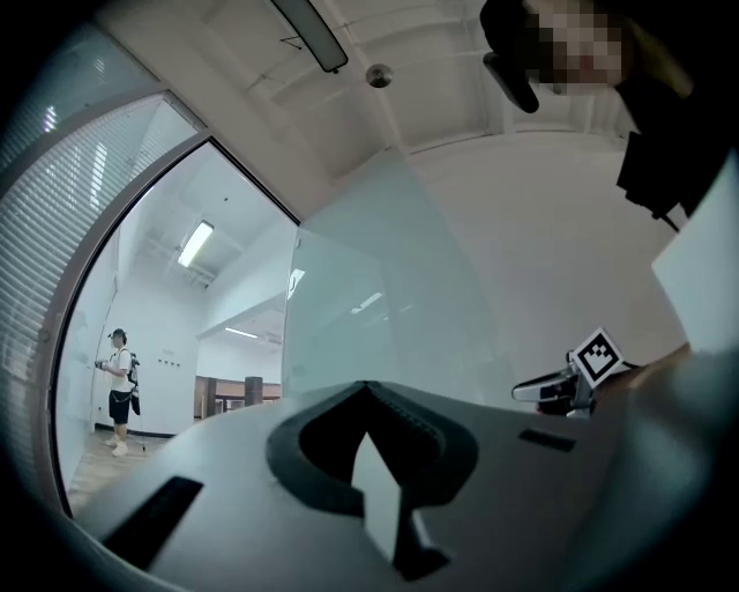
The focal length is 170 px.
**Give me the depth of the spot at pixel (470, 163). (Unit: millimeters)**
1486 mm

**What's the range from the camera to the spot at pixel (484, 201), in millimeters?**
933 mm

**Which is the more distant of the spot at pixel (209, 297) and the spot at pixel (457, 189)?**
the spot at pixel (209, 297)

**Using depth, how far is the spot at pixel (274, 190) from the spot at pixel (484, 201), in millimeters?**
1431 mm

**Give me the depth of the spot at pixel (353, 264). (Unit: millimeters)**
899 mm

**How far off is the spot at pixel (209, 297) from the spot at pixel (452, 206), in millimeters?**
4310 mm

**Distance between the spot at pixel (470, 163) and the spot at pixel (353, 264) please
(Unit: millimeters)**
1864 mm

